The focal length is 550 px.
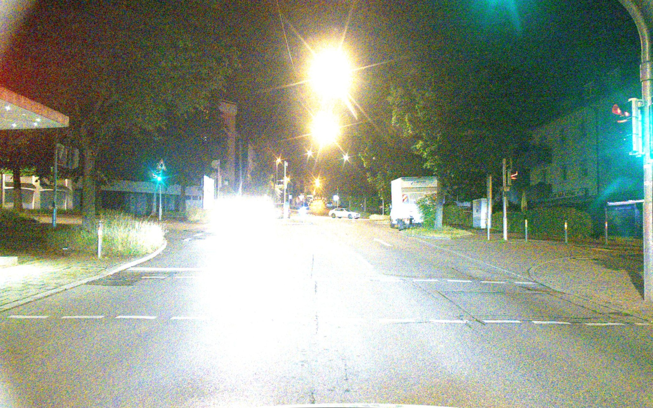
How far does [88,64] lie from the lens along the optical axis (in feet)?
49.2

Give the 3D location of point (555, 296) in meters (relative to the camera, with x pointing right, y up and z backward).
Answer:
(3.89, -1.59, -9.57)

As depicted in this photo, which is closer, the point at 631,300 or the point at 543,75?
the point at 631,300

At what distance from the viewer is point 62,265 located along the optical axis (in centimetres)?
1222

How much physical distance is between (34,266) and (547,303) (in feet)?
34.5

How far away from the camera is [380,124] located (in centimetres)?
4334

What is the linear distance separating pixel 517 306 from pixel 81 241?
12445mm

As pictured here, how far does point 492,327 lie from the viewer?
704 centimetres

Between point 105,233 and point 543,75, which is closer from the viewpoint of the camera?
point 105,233

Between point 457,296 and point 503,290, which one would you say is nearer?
point 457,296

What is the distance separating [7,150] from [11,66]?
1098cm

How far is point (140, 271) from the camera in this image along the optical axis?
1222 centimetres

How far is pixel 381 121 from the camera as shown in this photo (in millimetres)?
43184

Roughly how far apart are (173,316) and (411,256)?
10.5 m

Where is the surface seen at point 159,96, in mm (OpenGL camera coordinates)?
(-6548, 3797, -20905)

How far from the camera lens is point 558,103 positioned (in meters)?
46.9

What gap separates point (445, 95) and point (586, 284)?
1831cm

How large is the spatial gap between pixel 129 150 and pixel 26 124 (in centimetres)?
3295

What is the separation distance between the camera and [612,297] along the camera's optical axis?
9.25 meters

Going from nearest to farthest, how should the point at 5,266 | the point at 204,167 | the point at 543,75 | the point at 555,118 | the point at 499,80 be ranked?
the point at 5,266 → the point at 499,80 → the point at 543,75 → the point at 555,118 → the point at 204,167

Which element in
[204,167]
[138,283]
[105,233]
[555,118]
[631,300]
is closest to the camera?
[631,300]

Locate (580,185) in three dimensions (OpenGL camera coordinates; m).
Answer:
(17.82, 1.05, -39.34)

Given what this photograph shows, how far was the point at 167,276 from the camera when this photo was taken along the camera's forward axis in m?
11.5
